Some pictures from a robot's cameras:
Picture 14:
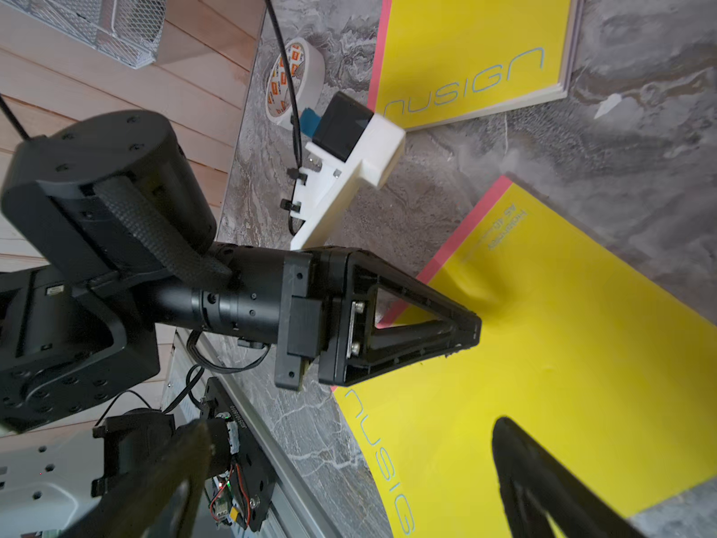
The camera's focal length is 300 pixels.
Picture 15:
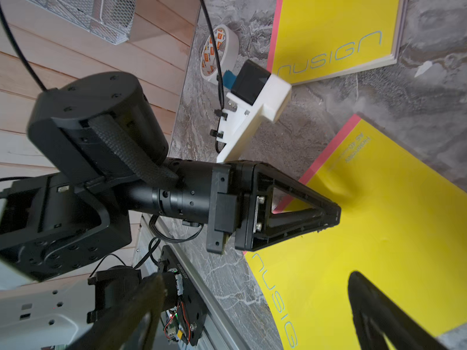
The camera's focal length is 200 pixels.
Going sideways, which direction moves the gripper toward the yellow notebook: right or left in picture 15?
Right
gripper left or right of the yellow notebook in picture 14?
Left
